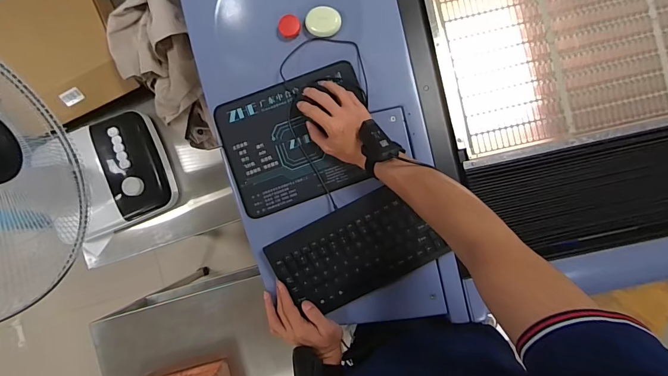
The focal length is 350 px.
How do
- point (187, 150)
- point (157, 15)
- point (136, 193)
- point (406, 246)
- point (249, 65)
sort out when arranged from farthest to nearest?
point (187, 150) → point (136, 193) → point (157, 15) → point (249, 65) → point (406, 246)

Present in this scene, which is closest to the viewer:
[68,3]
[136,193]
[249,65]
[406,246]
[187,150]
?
[406,246]

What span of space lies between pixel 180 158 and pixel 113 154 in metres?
0.15

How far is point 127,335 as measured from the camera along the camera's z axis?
89.3 cm

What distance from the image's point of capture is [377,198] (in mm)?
569

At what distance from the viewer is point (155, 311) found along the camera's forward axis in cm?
89.1

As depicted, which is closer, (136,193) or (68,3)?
(136,193)

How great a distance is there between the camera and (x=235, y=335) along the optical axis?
2.976 feet

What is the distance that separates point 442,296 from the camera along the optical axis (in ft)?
1.93

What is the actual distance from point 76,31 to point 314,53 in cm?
89.9

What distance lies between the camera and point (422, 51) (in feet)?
1.97

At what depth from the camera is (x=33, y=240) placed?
64.8 cm

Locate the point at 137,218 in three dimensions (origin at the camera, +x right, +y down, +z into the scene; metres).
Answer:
(-0.491, 0.077, 0.870)

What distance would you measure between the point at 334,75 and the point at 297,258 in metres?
0.32

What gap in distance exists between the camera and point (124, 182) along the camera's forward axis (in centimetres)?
82.1

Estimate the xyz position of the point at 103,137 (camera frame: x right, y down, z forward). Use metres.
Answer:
(-0.568, -0.124, 0.860)

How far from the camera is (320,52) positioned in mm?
614

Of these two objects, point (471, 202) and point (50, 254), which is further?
point (50, 254)

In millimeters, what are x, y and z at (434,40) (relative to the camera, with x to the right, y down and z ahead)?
(173, -253, 598)

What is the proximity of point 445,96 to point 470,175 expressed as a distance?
14.1cm

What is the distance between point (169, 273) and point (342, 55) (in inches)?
51.86

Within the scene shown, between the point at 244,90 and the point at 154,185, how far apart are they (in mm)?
397

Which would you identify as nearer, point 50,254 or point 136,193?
point 50,254
